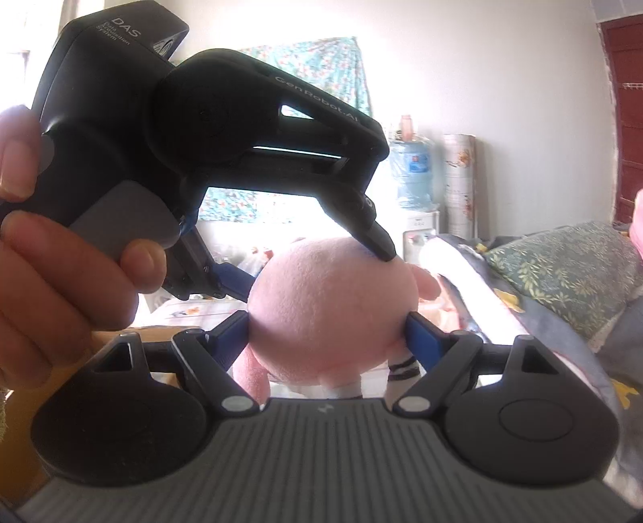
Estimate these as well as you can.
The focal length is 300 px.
**Question:** What distance is pixel <500, 97> from the camera at? (Unit: m) Roughly is fine.
**Answer:** 1.3

**Question:** closer to camera: pixel <574, 263> or pixel <474, 116>?
**Answer:** pixel <574, 263>

**Question:** How far is pixel <373, 101> from where the picture was taken? (Unit: m) Roughly is fine.
**Answer:** 1.6

